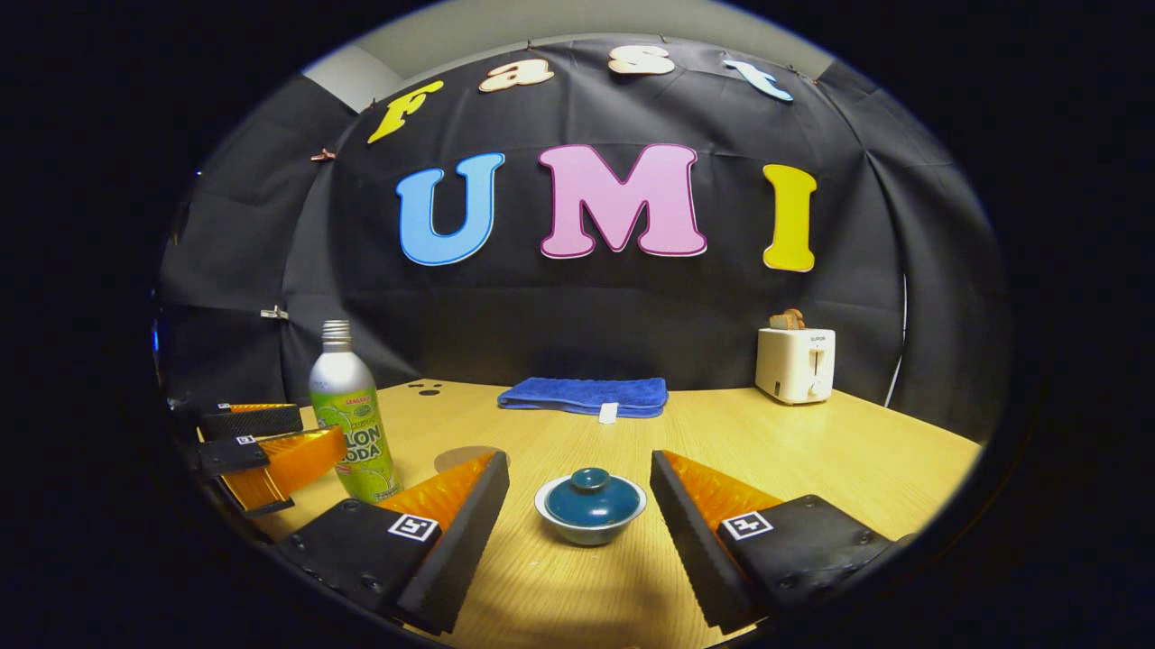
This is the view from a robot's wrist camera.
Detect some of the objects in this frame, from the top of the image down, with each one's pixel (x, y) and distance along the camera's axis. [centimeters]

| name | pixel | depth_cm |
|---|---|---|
| pink letter | [659, 179] | 55.6 |
| blue letter | [420, 242] | 65.1 |
| yellow letter | [789, 250] | 54.5 |
| white toaster | [793, 366] | 45.8 |
| green soda bottle | [343, 391] | 15.9 |
| blue towel | [644, 398] | 56.3 |
| teal lid | [592, 498] | 16.5 |
| white bowl | [602, 534] | 15.1 |

